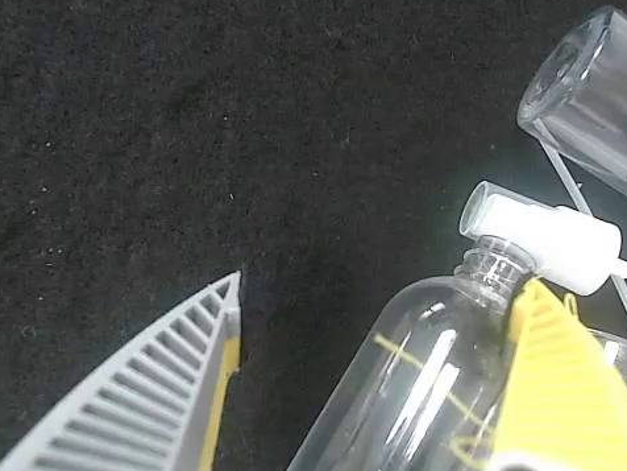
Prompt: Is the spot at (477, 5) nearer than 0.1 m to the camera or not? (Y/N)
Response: N

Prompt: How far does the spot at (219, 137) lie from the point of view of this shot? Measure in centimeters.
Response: 18.2 cm from the camera.

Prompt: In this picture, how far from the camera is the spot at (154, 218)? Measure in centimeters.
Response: Around 17.4 cm.

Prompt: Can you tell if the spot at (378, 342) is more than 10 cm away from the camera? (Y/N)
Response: Y

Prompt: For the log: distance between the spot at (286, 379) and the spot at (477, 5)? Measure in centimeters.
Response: 14.0 cm

